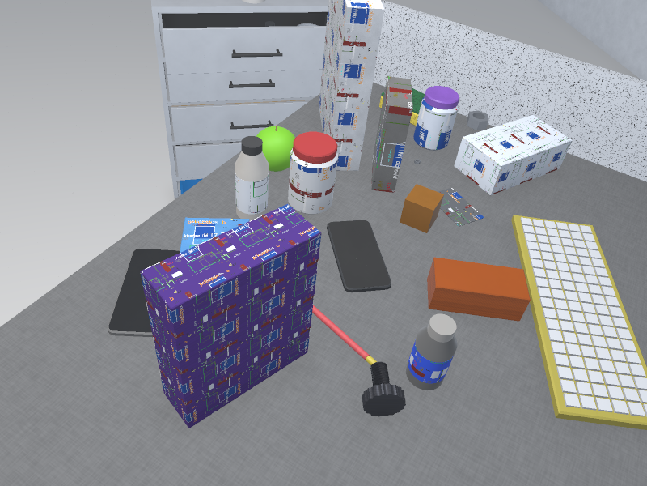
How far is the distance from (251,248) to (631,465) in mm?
486

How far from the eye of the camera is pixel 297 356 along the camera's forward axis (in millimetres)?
685

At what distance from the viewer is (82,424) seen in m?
0.604

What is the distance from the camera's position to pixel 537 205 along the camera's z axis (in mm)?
958

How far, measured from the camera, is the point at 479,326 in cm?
75.3

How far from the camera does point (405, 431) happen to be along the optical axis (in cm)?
63.2

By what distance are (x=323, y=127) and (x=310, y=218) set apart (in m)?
0.241

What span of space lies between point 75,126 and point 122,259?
2033 mm

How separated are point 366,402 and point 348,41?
510mm

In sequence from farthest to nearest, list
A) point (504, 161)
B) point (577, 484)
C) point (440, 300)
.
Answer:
point (504, 161) > point (440, 300) > point (577, 484)

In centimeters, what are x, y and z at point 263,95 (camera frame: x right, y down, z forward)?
(-20.6, -50.1, 191.8)

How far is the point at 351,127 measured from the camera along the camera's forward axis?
92.2 centimetres

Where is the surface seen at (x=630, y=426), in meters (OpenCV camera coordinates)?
(0.358, 0.214, 0.656)

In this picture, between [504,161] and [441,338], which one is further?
[504,161]

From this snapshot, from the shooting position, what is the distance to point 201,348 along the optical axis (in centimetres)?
53.7

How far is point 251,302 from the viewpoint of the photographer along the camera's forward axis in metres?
0.549

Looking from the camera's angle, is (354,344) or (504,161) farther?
(504,161)

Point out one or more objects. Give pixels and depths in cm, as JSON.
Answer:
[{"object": "nut", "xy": [477, 120], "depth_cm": 110.8}, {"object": "pen", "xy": [344, 336], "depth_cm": 71.1}, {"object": "jar", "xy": [312, 172], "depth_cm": 82.6}, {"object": "keyboard", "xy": [581, 325], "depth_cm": 74.8}]
